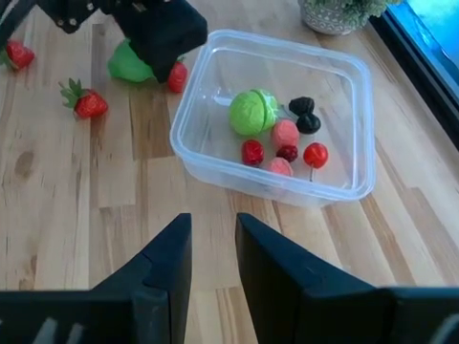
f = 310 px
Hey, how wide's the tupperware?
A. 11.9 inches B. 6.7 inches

B

